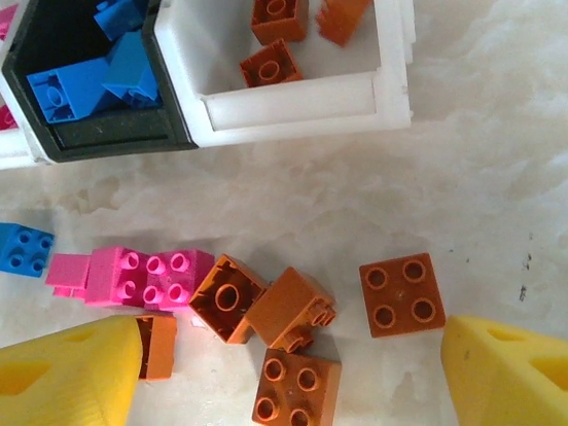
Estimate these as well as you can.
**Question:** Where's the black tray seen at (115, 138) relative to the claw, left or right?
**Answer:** left

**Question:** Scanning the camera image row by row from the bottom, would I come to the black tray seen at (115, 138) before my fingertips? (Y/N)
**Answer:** N.

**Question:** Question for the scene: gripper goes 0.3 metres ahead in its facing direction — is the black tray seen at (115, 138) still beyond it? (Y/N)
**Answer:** N.

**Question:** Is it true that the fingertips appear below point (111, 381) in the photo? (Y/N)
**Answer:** N.

